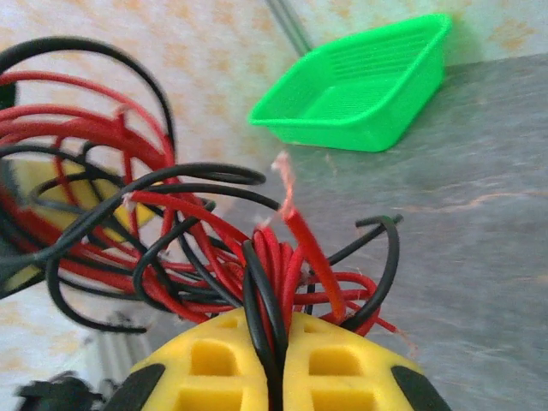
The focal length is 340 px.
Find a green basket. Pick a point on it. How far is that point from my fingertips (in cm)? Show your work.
Where the fingertips would meet: pixel (278, 328), depth: about 9.3 cm
Green basket: pixel (353, 94), depth: about 72.1 cm
Forward = object depth - fingertip depth = 72.1 - 9.3 = 62.8 cm
Right of the fingertips: about 16.3 cm
Down from the fingertips: about -26.8 cm
Total distance = sqrt(forward^2 + right^2 + down^2) = sqrt(62.8^2 + 16.3^2 + (-26.8)^2) = 70.2 cm
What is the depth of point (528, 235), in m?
0.324
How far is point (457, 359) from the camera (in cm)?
28.9
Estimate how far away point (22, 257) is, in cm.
12.0
